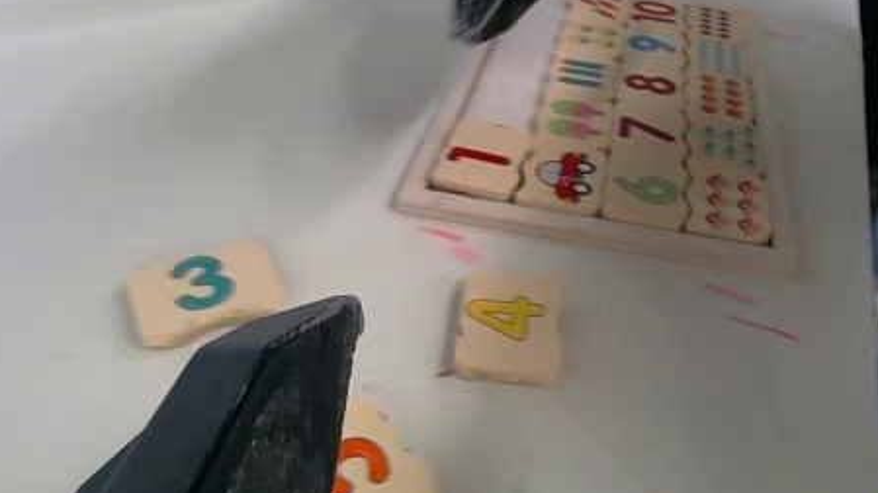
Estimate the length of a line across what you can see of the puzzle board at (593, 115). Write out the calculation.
Actual size ≈ 12.9 cm
Endpoints: (450, 90), (777, 149)
Size in pixels = √((777 - 450)² + (149 - 90)²) = 332 px
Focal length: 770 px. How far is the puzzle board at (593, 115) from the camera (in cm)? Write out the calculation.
Distance from the camera = focal length × actual size / size in pixels = 770 × 12.9 / 332 = 29.9 cm
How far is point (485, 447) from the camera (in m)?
0.184
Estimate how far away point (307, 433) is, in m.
0.082
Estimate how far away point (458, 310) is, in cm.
21.7
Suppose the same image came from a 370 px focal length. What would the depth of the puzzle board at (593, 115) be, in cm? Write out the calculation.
Distance from the camera = focal length × actual size / size in pixels = 370 × 12.9 / 332 = 14.4 cm
